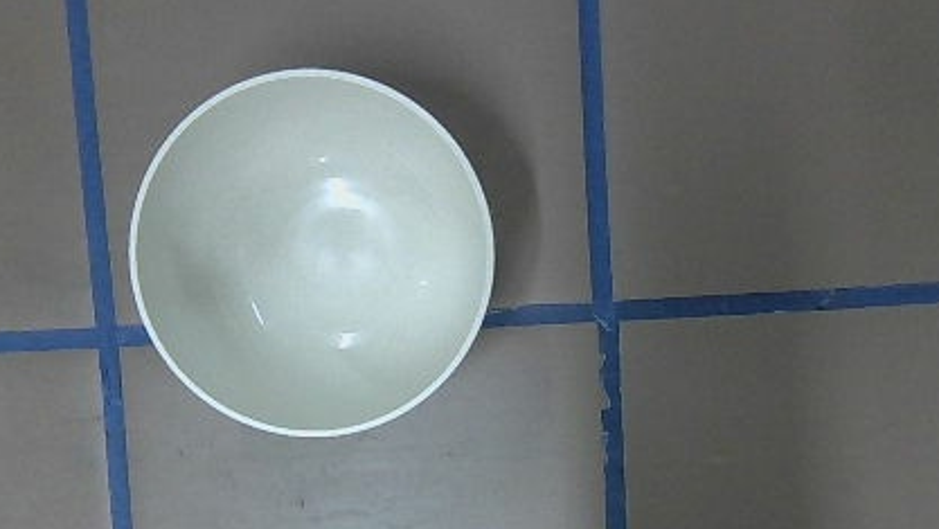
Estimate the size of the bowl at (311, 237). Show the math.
Real span ≈ 15.3 cm
Edges: (310, 70), (310, 435)
Span in pixels = 435 - 70 = 365 px
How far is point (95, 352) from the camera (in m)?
0.504
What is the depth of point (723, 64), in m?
0.482
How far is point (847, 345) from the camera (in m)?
0.492
